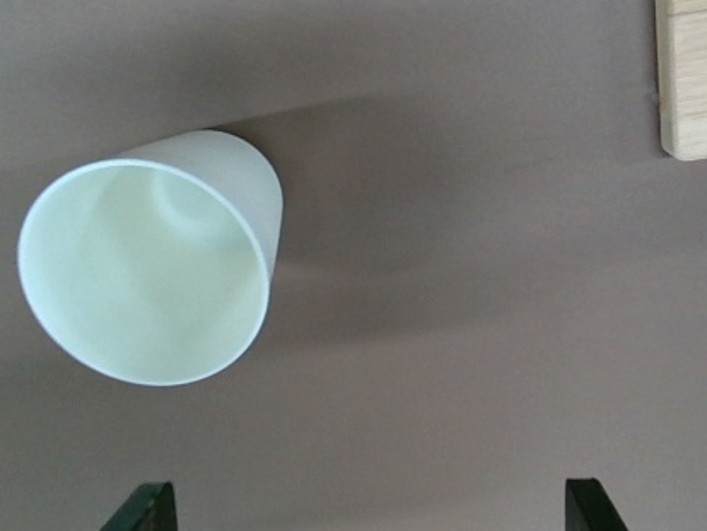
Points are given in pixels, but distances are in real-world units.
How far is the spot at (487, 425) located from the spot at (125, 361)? 17.4 cm
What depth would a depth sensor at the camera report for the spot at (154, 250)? 27.1 cm
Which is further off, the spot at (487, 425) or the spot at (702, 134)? The spot at (487, 425)
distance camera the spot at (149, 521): 14.0 cm
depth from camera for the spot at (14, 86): 26.7 cm
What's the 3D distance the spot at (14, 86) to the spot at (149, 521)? 19.8 cm
